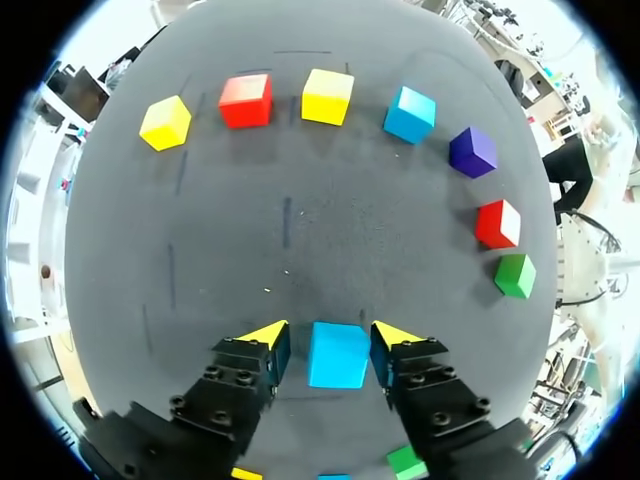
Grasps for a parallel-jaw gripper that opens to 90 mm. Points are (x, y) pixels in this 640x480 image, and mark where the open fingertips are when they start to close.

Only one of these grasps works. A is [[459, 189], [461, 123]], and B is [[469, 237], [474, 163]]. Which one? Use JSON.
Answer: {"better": "A", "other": "finger_hits_object"}

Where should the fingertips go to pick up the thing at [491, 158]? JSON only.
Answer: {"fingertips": [[436, 139], [493, 175]]}

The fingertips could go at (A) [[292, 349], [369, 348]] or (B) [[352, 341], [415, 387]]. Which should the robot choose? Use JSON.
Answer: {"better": "A", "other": "finger_hits_object"}

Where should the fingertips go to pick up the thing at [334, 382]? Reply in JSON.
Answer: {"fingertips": [[290, 345], [373, 349]]}

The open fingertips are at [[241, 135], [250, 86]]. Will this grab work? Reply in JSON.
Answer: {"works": true}

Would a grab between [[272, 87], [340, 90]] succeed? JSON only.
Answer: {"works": false, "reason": "finger_hits_object"}

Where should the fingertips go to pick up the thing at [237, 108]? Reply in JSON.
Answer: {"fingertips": [[217, 112], [285, 106]]}

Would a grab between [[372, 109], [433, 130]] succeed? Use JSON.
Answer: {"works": true}

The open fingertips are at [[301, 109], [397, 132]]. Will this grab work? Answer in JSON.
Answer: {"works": false, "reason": "finger_hits_object"}

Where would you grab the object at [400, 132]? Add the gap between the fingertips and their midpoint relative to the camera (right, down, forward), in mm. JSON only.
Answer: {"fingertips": [[374, 106], [432, 134]], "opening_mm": 53, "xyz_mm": [61, -101, 141]}

